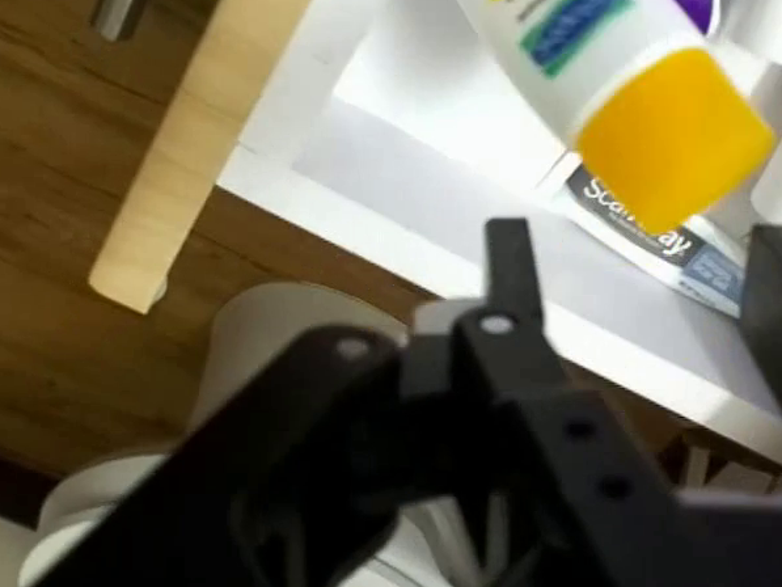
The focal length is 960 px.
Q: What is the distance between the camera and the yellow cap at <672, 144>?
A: approximately 22.1 centimetres
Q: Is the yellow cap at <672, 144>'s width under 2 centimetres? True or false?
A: false
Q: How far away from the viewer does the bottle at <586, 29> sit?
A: approximately 22.6 centimetres
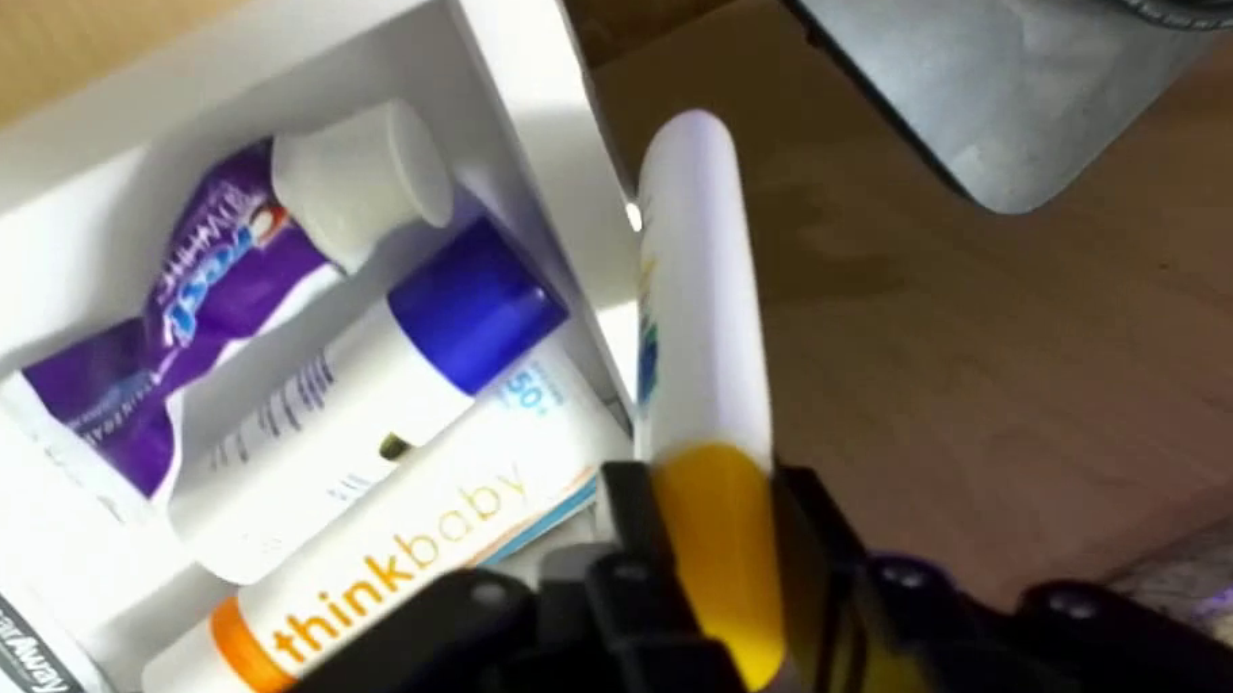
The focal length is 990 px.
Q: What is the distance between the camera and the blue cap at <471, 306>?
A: approximately 25.1 centimetres
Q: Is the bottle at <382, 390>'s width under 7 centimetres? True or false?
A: true
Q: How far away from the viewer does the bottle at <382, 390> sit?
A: approximately 25.4 centimetres
